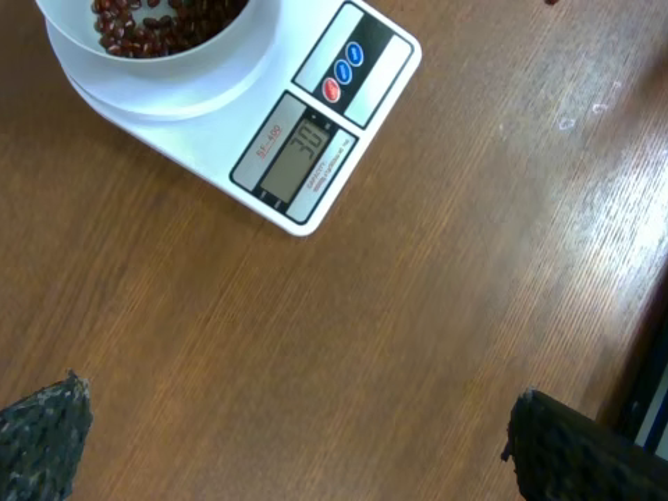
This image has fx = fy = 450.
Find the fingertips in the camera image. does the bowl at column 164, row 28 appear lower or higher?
higher
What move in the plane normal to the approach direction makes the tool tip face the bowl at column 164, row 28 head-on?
left by 83 mm, up by 74 mm
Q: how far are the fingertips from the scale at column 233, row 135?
approx. 214 mm
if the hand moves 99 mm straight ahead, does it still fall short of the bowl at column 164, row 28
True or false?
true
